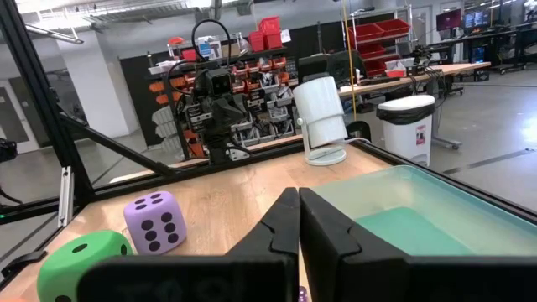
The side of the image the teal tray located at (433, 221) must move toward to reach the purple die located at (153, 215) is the left.
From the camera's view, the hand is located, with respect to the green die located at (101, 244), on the right.
